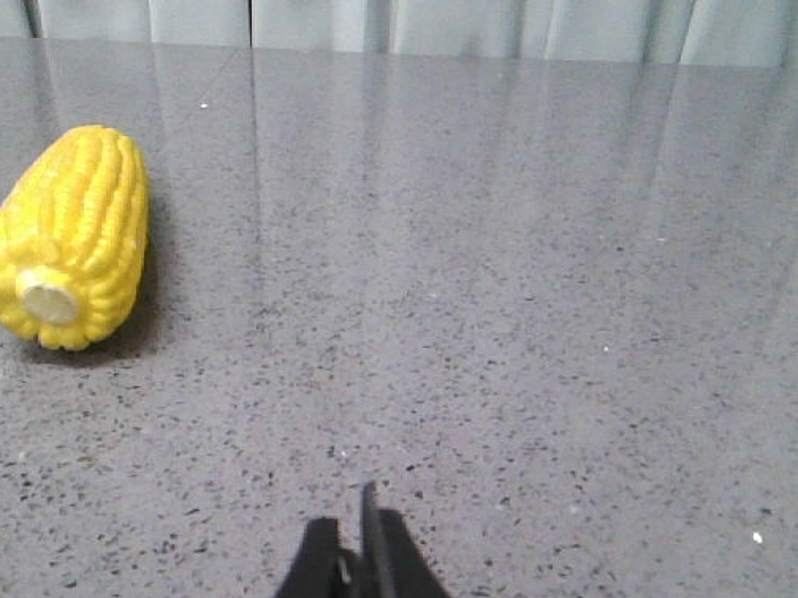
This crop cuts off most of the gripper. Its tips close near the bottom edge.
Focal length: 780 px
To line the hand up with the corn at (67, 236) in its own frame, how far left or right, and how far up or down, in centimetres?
9.2 centimetres to the left; 2.0 centimetres up

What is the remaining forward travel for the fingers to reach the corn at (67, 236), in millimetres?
Approximately 150 millimetres

